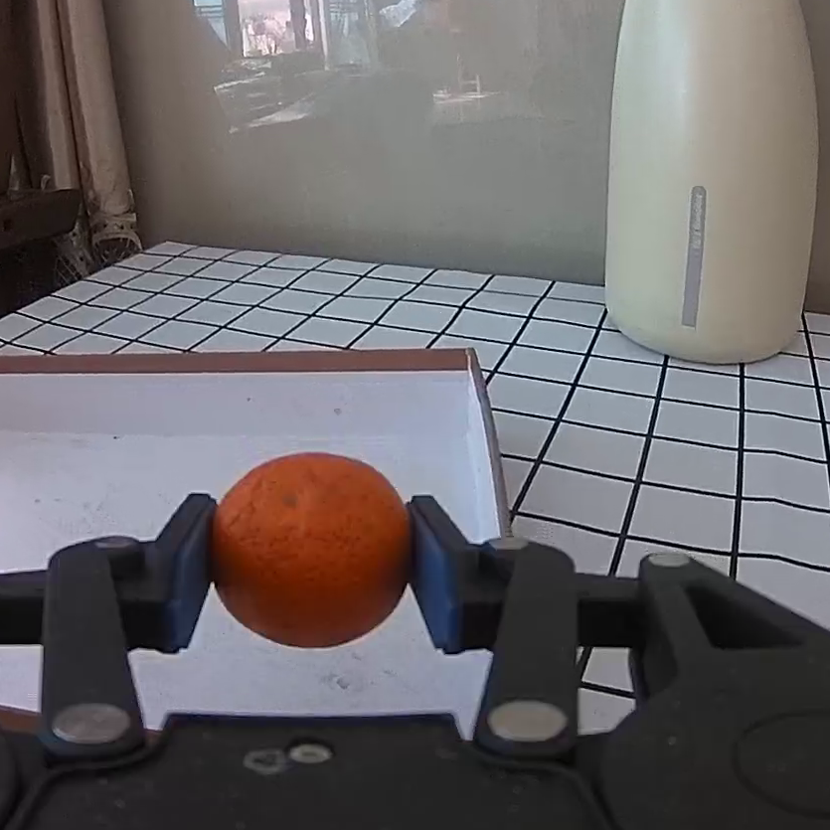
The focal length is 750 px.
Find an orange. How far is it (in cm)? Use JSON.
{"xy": [311, 547], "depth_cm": 11.1}
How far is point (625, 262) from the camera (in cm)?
41.1
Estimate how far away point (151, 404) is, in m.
0.364
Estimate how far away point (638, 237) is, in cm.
39.3
